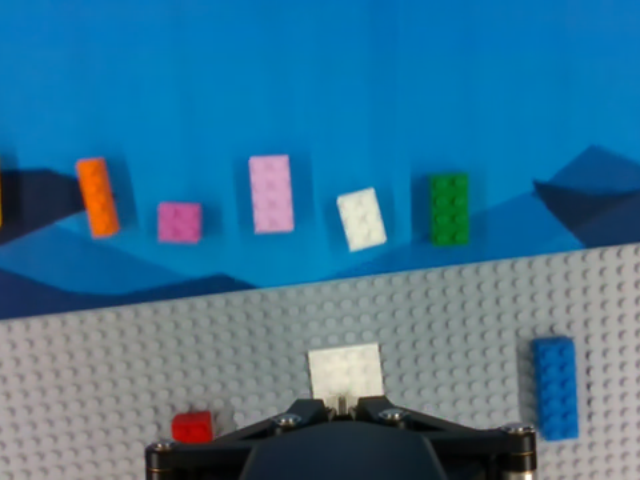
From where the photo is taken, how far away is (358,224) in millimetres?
257

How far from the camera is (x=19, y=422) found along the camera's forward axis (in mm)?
284

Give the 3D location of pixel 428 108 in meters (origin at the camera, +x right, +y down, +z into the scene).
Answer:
(0.047, -0.057, 0.259)

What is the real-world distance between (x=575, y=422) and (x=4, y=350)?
262 mm

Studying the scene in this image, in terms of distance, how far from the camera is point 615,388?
0.28m

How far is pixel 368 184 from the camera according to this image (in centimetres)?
26.5

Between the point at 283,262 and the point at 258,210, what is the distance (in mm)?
29

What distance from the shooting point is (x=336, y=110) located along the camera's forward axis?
0.26 m

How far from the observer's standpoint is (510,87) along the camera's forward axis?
0.845 ft

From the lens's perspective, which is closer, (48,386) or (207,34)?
(207,34)

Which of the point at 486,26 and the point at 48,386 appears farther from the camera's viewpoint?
the point at 48,386

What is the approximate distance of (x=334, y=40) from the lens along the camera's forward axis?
0.25 metres

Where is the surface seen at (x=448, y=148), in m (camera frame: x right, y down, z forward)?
(0.056, -0.040, 0.262)

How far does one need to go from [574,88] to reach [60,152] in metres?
0.22

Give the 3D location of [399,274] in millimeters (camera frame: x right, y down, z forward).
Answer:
(36, 16, 273)

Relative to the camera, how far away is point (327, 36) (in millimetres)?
254

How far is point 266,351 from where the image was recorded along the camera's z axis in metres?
0.28

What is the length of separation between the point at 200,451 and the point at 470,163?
18.3 centimetres

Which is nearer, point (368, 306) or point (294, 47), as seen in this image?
point (294, 47)

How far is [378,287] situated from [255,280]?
0.06 metres

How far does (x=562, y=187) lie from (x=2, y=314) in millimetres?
256
